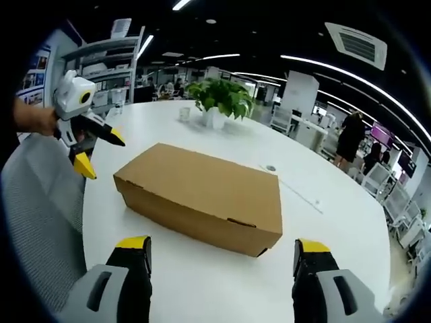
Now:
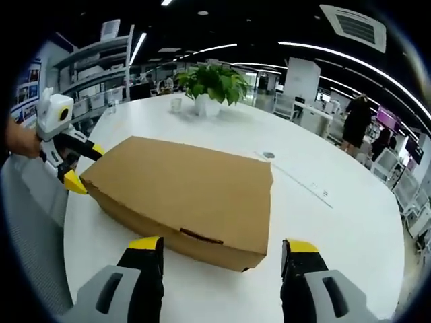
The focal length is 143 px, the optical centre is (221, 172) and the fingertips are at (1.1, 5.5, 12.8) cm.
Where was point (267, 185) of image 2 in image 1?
[276, 190]
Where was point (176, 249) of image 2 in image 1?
[198, 238]
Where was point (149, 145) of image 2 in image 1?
[171, 151]
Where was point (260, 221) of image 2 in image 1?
[276, 214]
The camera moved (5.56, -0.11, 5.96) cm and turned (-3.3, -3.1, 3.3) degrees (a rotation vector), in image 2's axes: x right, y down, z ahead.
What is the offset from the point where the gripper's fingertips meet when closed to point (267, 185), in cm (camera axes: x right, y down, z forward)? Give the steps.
Match in image 1: (276, 190)
Lens distortion: too large to triangulate
Depth by eye: about 17.9 cm
Right of the camera: about 6.0 cm
Down from the camera: about 1.7 cm
Offset = (right, down, depth) - fingertips = (6.0, 1.7, 17.9) - (1.1, 5.5, 12.8) = (4.9, -3.8, 5.1) cm
Is that point where the fingertips would close? no
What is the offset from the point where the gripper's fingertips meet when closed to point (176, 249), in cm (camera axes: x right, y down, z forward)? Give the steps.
Match in image 1: (198, 238)
Lens distortion: too large to triangulate
Depth by eye: about 16.9 cm
Right of the camera: about -6.3 cm
Down from the camera: about 10.7 cm
Offset = (right, down, depth) - fingertips = (-6.3, 10.7, 16.9) - (1.1, 5.5, 12.8) = (-7.4, 5.2, 4.1) cm
Is that point where the fingertips would close? no
